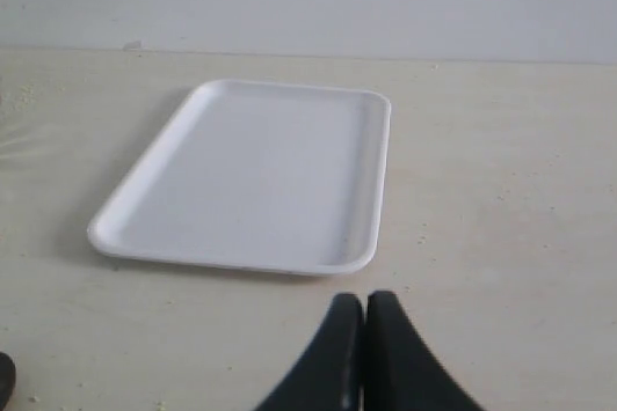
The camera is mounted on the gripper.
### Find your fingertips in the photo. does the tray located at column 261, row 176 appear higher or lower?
In the photo, the tray located at column 261, row 176 appears higher than the fingertips.

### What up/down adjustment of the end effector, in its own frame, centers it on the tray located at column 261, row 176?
The gripper's vertical error to the tray located at column 261, row 176, expressed in its own frame, is 88 millimetres down.

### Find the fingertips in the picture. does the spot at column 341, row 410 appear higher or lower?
In the picture, the spot at column 341, row 410 appears lower than the fingertips.

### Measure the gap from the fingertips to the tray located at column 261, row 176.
Straight-line range from the fingertips to the tray located at column 261, row 176: 359 millimetres.

